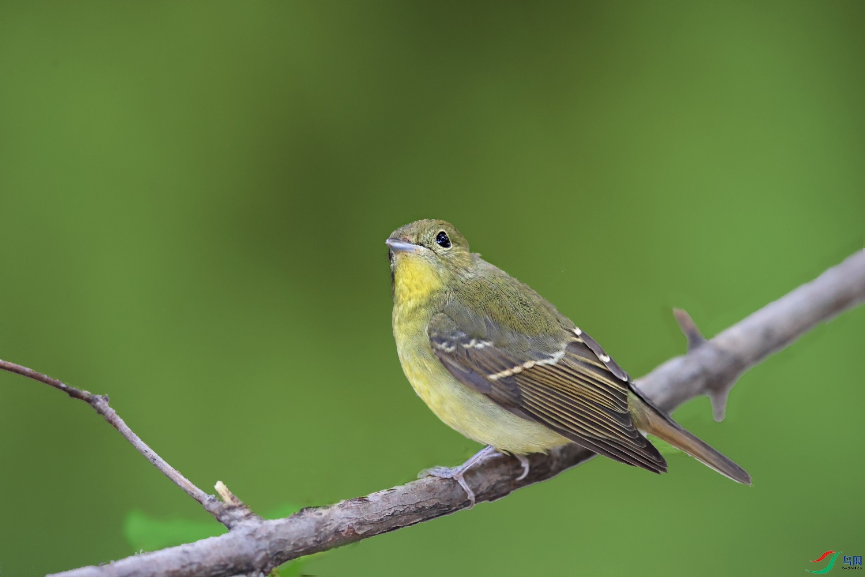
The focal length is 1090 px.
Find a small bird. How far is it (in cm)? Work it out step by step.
Location: (515, 362)
Endpoints: (391, 277), (749, 482)
Size in the image = √((749 − 391)² + (482 − 277)²) = 413 px
True size ≈ 11.0 cm
Distance = focal length × true size / size in the image = 1090 × 11.0 / 413 = 29.0 cm
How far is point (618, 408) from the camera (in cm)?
28.9
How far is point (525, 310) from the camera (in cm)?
29.7
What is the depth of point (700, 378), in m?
0.333
